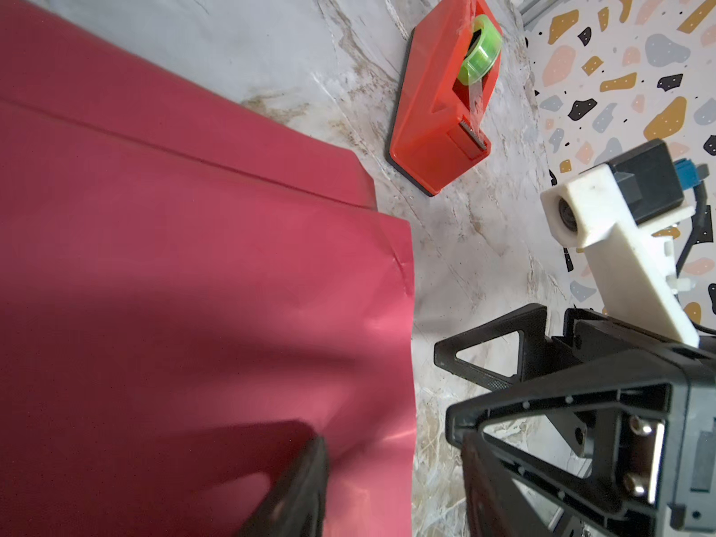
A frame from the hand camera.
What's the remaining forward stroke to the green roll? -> approx. 22.6 cm
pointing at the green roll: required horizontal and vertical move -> 7.5 cm to the right / 13.4 cm up
